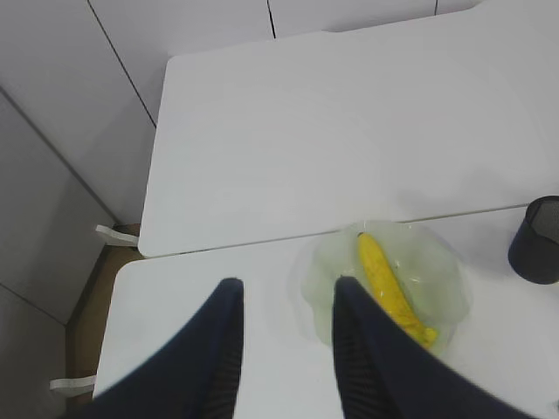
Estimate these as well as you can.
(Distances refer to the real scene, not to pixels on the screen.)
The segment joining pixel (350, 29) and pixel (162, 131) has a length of 53.5 centimetres.
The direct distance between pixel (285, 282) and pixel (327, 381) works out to 15.8 centimetres.
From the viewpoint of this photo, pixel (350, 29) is 108.6 centimetres away.
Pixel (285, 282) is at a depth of 67.5 centimetres.
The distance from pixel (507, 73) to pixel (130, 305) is 84.0 centimetres.
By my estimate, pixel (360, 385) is 8.8 centimetres from the camera.
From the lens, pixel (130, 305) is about 69.2 centimetres away.
